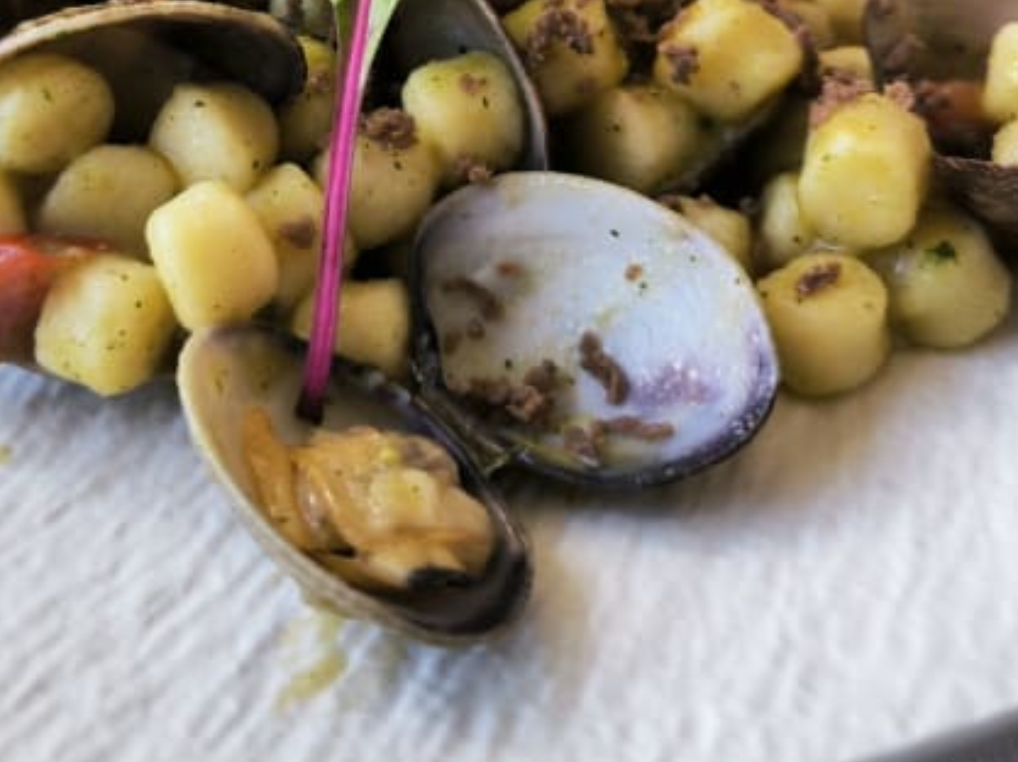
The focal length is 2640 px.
**Tell me the distance from the camera to the open clam shell at (140,57).**
Approximately 11.1 inches

**So how far away from us is the clam at (506,382) in this picture?**
Approximately 10.4 inches

